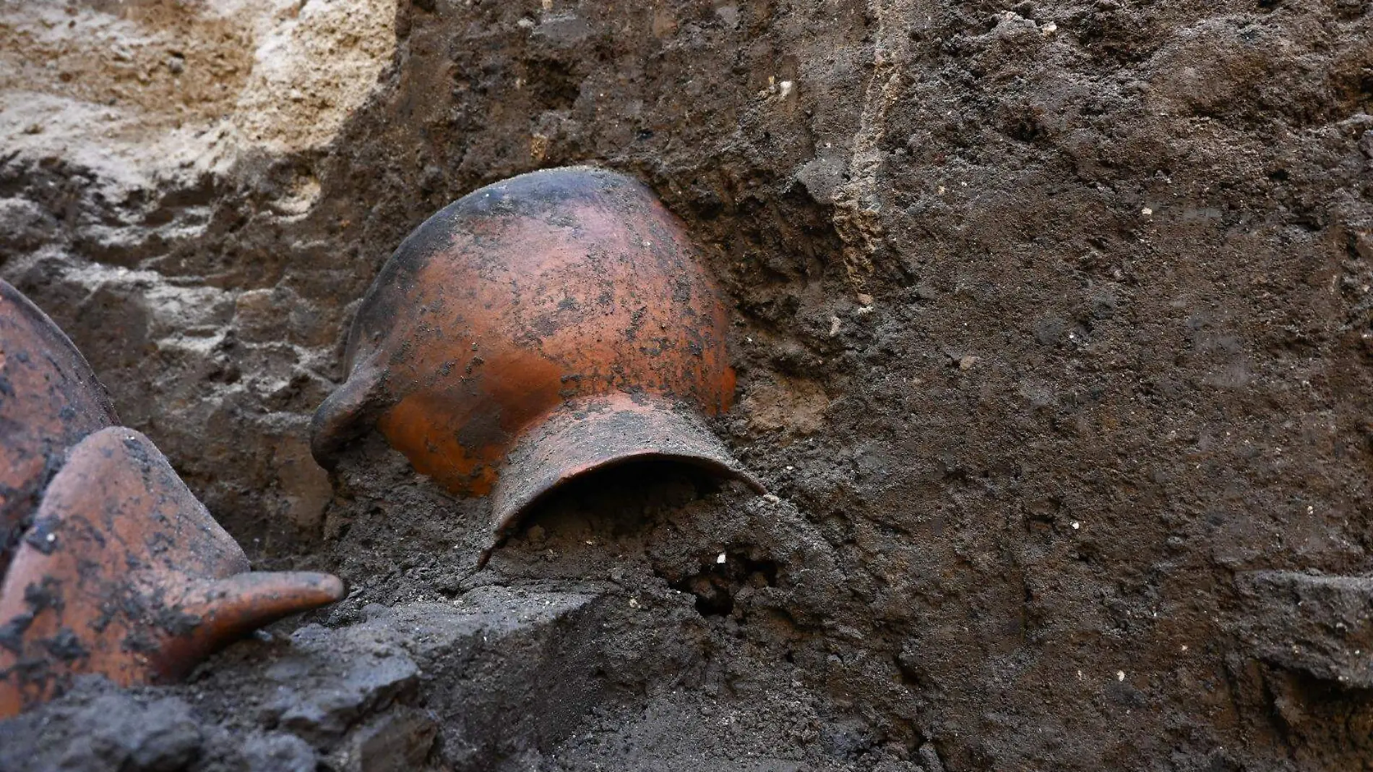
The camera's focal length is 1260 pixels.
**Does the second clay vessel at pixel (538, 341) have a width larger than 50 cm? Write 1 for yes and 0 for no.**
0

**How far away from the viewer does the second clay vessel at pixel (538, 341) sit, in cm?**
65.8 cm

